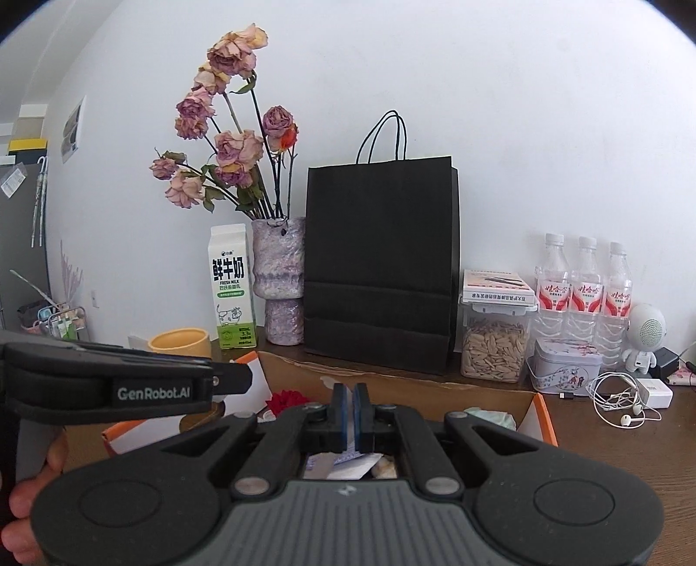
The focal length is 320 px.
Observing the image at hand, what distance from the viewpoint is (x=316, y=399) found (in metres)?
0.371

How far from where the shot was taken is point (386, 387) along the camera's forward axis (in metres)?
0.332

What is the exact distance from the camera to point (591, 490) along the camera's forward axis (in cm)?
4.4

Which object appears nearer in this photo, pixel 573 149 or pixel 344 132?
pixel 573 149

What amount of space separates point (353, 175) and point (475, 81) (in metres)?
0.302

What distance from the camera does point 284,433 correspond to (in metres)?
0.081

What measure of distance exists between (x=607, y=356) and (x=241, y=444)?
0.573m

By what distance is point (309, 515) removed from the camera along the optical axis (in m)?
0.047

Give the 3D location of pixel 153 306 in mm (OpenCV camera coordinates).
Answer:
(-683, -29, 987)

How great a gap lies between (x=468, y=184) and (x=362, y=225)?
20.5 centimetres

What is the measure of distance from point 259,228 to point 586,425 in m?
0.601

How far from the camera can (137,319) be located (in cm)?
106.5

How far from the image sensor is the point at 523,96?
413 millimetres

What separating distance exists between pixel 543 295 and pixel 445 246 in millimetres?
186

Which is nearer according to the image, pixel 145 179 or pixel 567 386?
pixel 567 386

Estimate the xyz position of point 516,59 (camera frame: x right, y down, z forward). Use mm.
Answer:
(307, -468, 394)

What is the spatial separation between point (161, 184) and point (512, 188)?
0.969 metres

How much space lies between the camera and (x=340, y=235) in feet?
1.695

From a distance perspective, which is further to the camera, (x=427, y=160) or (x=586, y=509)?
(x=427, y=160)

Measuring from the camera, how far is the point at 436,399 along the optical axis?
1.025ft

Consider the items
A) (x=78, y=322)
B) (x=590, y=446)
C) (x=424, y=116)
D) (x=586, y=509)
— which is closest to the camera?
(x=586, y=509)

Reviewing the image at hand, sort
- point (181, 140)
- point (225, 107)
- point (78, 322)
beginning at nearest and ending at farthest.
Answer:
point (225, 107) < point (181, 140) < point (78, 322)

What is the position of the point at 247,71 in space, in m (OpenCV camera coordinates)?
(-0.143, -0.344, 0.345)
